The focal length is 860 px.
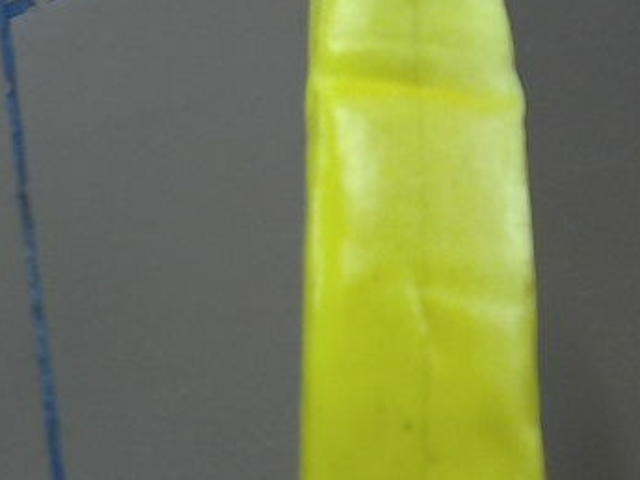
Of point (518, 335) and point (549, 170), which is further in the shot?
point (549, 170)

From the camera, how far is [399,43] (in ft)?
0.44

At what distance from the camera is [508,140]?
0.13 meters

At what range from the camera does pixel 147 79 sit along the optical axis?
0.45 meters

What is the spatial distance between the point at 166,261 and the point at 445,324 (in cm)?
33.3

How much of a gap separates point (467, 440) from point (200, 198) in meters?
0.32

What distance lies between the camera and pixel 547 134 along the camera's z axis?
343mm

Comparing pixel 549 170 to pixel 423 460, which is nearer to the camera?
pixel 423 460

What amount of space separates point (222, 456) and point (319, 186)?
323 mm

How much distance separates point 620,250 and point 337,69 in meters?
0.23

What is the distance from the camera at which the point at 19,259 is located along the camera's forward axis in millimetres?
499

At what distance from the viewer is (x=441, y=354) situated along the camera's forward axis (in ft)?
0.41

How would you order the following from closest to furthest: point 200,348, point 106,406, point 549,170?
point 549,170
point 200,348
point 106,406

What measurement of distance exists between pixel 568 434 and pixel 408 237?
0.808ft

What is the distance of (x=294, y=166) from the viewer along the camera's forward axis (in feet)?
1.32

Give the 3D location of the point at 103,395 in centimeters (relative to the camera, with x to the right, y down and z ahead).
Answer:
(-11.5, 8.2, 46.9)

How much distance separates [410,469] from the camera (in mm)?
121

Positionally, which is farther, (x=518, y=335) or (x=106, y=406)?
(x=106, y=406)

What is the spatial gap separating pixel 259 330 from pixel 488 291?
0.30m

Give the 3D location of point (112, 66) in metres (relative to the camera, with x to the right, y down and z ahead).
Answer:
(-0.112, -0.094, 0.457)

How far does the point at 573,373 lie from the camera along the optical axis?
0.34 m

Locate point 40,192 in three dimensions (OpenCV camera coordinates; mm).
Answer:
(-158, -27, 488)

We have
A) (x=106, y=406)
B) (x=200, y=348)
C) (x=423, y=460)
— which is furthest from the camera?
(x=106, y=406)
